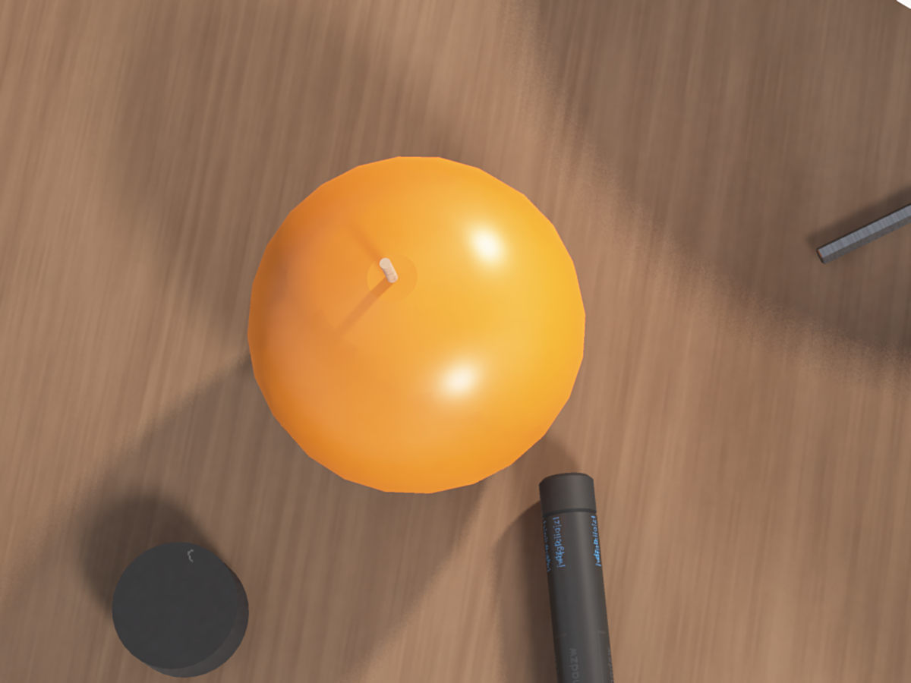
* **the cap at (180,609) to the surface at (834,508) dist:** 16 centimeters
* **the surface at (143,89) to the surface at (527,237) dist:** 14 centimeters
* **the surface at (478,354) to the surface at (330,226) dist:** 5 centimeters
* **the surface at (280,143) to the surface at (56,665) dist:** 15 centimeters
* **depth reading for the surface at (330,226):** 59 centimeters
* **the cap at (180,609) range from camera:** 62 centimeters
